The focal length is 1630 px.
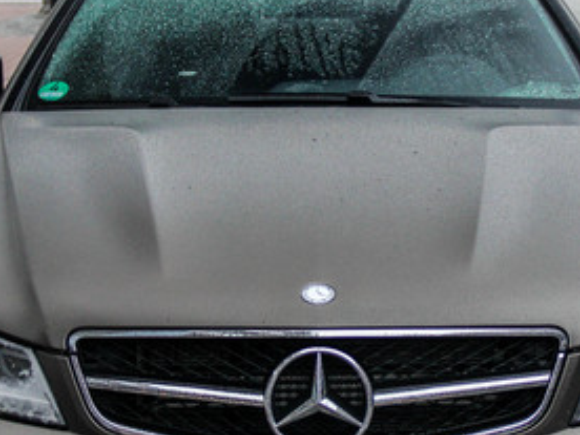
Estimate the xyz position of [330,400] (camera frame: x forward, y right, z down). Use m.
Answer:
(3.03, 0.08, 0.34)

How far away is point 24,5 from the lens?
22528 millimetres

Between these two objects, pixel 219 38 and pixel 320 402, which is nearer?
pixel 320 402

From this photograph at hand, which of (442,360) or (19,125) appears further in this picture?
(19,125)

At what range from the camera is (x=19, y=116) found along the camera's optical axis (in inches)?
166

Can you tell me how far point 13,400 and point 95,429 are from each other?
18cm

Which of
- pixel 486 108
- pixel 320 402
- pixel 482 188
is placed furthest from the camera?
pixel 486 108

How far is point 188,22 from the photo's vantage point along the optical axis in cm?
459

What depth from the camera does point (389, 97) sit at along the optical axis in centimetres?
426

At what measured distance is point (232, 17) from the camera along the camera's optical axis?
4.60 metres

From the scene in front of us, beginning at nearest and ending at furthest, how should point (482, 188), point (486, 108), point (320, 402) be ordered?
point (320, 402)
point (482, 188)
point (486, 108)

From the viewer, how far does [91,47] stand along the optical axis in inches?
177

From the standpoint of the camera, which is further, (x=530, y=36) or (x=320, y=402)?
(x=530, y=36)

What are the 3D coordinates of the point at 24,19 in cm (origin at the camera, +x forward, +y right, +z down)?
(1941, -312, -231)

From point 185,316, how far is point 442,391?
0.50m

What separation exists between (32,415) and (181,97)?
1398mm

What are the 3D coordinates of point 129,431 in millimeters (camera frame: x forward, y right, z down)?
(3053, -302, 402)

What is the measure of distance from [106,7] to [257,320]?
1830 mm

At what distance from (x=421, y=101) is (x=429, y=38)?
329mm

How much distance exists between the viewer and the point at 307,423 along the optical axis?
303 centimetres

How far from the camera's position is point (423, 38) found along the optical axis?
4.51 meters

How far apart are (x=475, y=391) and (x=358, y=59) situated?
159 centimetres

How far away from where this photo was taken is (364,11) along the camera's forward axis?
183 inches
